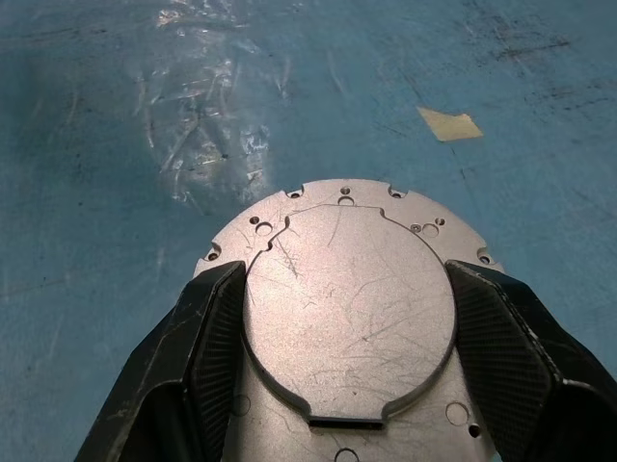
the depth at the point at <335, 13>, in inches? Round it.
Roughly 10in

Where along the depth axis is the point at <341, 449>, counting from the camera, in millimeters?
Roughly 79mm

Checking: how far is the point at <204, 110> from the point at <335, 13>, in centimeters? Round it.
Roughly 13cm

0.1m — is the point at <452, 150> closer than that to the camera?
No

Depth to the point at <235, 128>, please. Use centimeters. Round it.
Roughly 19cm

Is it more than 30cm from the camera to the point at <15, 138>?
No

